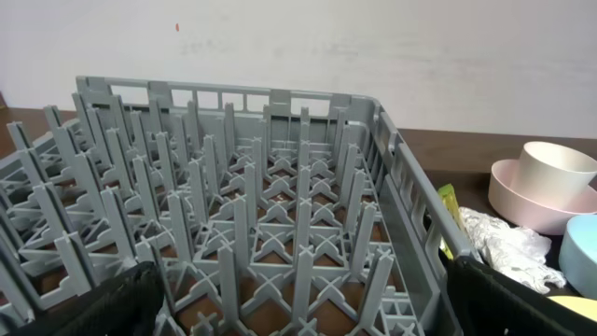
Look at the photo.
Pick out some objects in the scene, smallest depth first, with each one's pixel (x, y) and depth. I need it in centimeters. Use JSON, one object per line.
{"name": "crumpled white plastic wrapper", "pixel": [519, 254], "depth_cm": 30.7}
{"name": "gray plastic dish rack", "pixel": [97, 227], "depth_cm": 31.1}
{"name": "white cup", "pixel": [550, 175], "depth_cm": 33.2}
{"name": "pink bowl", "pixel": [520, 210], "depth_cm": 35.8}
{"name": "yellow green packet", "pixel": [447, 193], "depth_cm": 38.2}

